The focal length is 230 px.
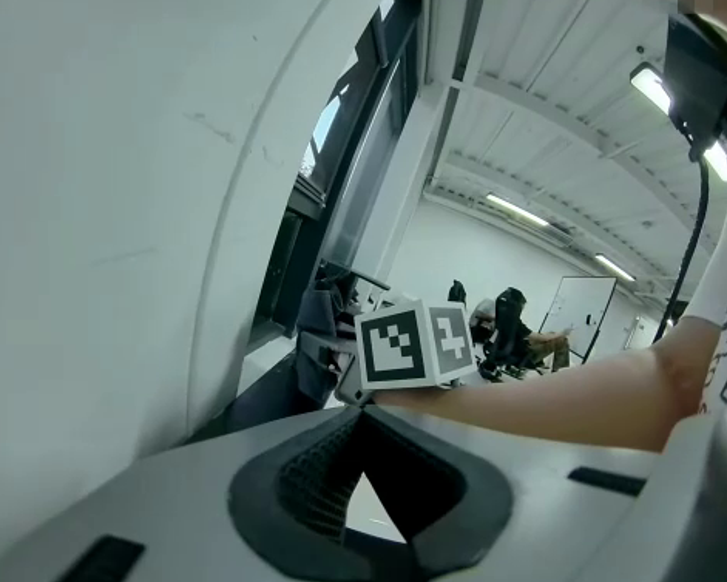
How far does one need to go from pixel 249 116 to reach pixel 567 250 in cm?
586.2

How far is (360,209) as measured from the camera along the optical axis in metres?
1.924

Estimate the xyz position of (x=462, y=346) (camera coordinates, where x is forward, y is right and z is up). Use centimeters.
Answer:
(18.7, 8.4, -4.7)

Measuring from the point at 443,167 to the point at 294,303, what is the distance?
3734mm

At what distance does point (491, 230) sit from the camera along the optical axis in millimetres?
4291

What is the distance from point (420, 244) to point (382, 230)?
2.879 meters

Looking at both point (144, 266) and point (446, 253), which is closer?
point (144, 266)

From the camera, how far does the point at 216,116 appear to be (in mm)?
127

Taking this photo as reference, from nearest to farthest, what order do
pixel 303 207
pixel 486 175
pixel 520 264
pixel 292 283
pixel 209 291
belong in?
1. pixel 209 291
2. pixel 303 207
3. pixel 292 283
4. pixel 486 175
5. pixel 520 264

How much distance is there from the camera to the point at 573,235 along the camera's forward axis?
360.2cm

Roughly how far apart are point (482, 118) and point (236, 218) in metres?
3.229

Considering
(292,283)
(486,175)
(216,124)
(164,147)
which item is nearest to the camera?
(164,147)

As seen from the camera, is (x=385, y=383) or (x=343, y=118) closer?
(x=385, y=383)

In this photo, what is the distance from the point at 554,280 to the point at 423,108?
14.860ft

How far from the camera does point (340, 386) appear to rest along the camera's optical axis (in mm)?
206

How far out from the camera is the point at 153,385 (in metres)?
0.150

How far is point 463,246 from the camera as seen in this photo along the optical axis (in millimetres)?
4417

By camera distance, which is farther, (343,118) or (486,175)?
(486,175)

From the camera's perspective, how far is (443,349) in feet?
0.558

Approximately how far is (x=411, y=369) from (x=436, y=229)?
4712 millimetres

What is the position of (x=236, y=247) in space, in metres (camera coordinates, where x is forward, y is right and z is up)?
(0.211, -0.124, 0.043)

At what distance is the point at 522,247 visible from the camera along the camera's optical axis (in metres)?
4.216

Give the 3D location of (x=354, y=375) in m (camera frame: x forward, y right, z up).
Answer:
(0.201, -0.008, -0.076)
